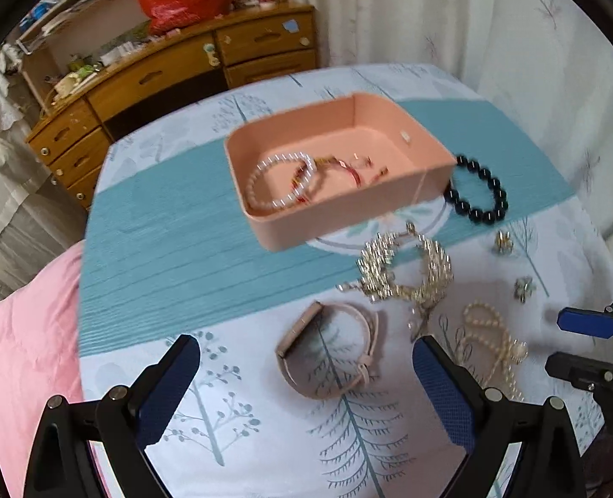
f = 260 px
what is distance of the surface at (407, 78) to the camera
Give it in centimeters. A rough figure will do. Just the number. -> 37
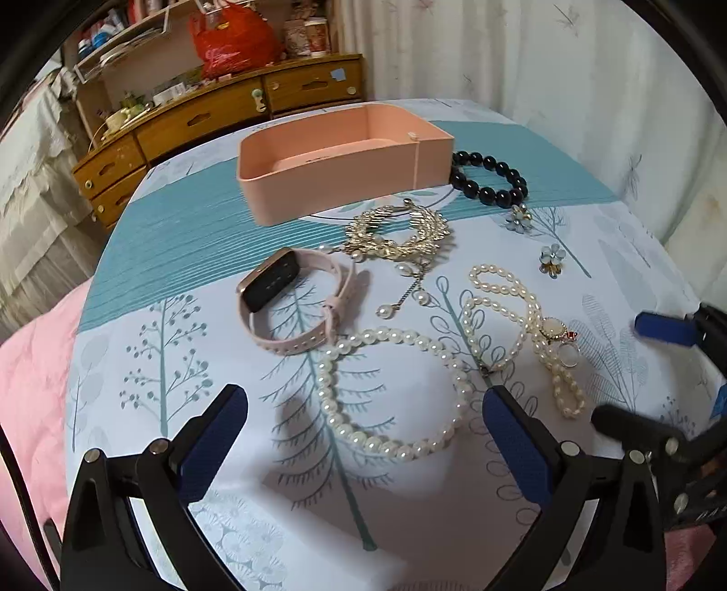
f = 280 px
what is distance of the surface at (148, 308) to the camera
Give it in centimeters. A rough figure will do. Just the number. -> 17
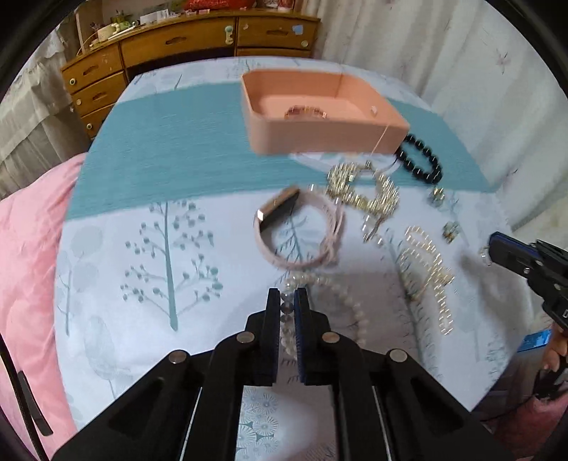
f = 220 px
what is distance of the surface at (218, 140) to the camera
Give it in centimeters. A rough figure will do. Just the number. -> 21
